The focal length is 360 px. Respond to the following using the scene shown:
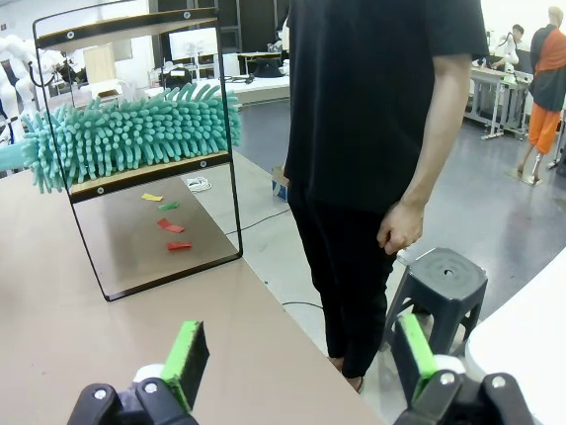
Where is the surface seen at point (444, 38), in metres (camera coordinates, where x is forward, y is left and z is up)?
(0.431, -0.232, 0.251)

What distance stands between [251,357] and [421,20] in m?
0.510

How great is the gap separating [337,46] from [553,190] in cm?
289.8

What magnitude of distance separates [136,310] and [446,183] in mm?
2611

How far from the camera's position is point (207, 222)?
610 millimetres

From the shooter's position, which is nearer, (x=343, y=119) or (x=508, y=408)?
(x=508, y=408)

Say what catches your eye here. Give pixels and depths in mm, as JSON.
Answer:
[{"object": "person", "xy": [379, 91], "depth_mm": 519}, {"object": "duster", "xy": [127, 135], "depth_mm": 394}]

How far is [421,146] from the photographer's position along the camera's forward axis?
0.556 meters

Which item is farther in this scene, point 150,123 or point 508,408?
point 150,123

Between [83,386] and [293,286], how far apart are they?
58.29 inches

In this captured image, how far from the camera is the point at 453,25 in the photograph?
41.5cm

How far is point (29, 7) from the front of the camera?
3.892m

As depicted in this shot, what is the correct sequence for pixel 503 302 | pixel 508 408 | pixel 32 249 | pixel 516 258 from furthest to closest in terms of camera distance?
pixel 516 258 → pixel 503 302 → pixel 32 249 → pixel 508 408

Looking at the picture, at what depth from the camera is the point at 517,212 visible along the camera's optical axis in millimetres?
2119

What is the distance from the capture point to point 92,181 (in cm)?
38.2

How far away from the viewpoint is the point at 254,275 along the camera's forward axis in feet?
1.599

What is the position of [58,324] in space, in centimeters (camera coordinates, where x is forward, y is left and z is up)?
(39.1, 29.9, -14.8)

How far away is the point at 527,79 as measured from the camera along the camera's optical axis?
3238 mm
